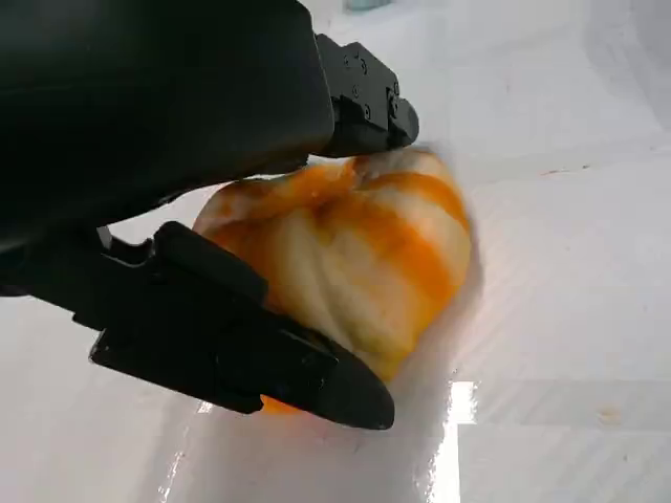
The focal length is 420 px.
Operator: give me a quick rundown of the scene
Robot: A black two-finger gripper reaches in from the left around a lumpy orange and cream item. It's over a shiny whitish surface with a few small orange specks and some bright reflections.
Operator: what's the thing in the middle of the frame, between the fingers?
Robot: It's a soft-looking, rounded lump with orange and cream streaks.
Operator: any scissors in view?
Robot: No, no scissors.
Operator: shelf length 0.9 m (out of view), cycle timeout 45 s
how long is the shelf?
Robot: The shelf is 0.9 m long.
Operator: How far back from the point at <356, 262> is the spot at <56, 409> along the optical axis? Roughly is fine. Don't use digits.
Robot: sixty-three millimetres
